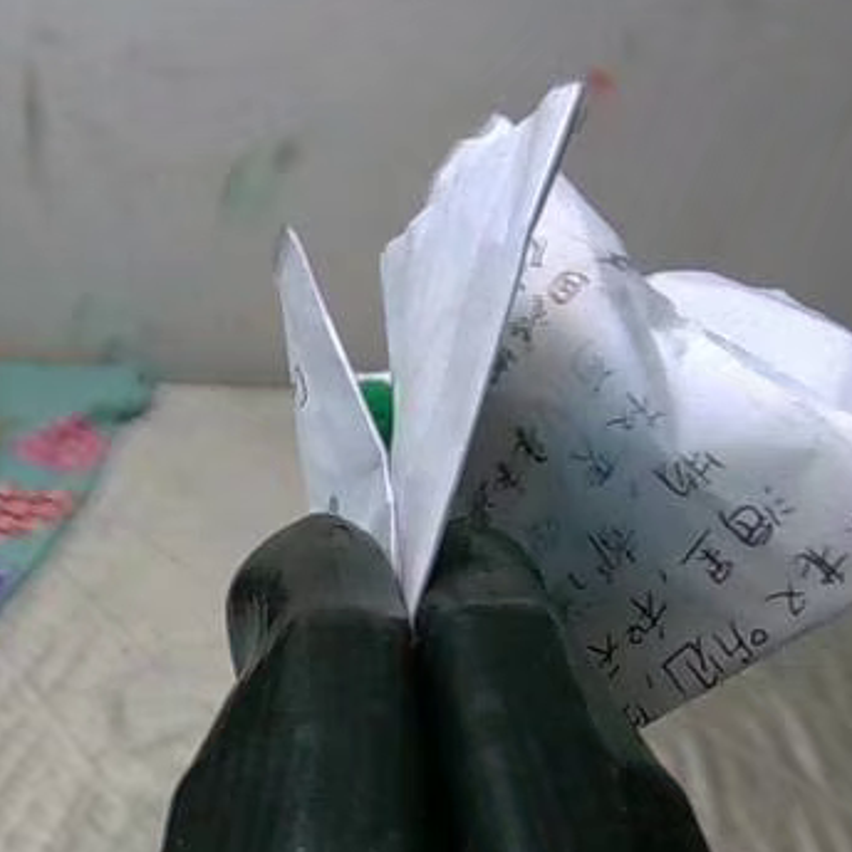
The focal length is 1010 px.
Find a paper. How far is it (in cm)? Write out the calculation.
Pixel: (709, 469)
Endpoints: (409, 231), (791, 637)
Size in the image = √((791 - 409)² + (637 - 231)²) = 557 px
Actual size ≈ 5.9 cm
Depth = focal length × actual size / size in the image = 1010 × 5.9 / 557 = 10.7 cm
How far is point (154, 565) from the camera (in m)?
0.93
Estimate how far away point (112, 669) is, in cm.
79.2
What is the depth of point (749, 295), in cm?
12.1
